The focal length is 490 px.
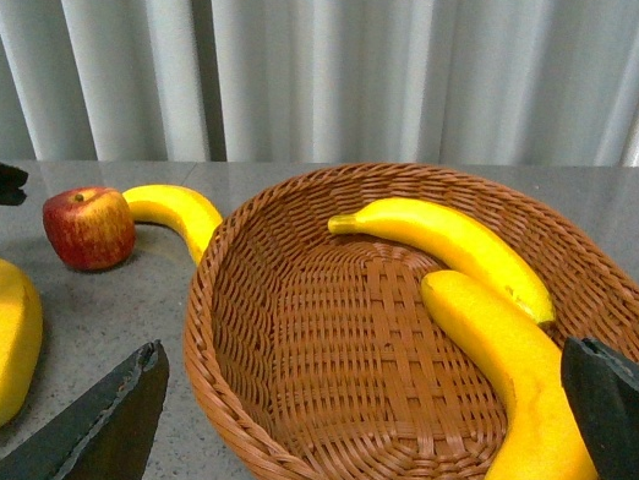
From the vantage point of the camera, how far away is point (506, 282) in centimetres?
33.5

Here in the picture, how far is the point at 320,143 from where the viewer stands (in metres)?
0.640

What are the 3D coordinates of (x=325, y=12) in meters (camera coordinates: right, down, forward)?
(0.006, -0.259, 0.555)

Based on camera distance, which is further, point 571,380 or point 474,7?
point 474,7

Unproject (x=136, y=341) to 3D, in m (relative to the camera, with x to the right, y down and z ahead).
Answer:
(-0.127, 0.070, 0.334)

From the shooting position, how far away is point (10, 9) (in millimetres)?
561

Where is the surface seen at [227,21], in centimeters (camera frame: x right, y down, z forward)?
(-10.7, -25.2, 55.9)

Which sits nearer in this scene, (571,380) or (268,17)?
(571,380)

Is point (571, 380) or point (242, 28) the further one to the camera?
point (242, 28)

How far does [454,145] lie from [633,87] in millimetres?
219

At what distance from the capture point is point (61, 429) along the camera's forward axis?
7.2 cm

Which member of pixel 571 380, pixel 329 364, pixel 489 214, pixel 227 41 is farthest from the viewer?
pixel 227 41

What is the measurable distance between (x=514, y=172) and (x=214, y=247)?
0.445 meters

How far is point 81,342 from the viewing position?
0.333m

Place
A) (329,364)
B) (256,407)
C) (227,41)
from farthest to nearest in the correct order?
(227,41), (329,364), (256,407)

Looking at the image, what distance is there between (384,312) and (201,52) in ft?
1.355

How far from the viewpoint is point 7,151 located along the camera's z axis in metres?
0.656

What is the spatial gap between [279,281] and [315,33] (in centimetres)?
33.7

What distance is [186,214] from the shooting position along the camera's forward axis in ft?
1.433

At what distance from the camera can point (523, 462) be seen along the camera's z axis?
0.205 metres

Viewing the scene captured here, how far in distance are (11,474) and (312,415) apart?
22.0 centimetres

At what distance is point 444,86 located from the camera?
24.82 inches

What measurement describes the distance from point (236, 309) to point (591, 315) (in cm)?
22.1
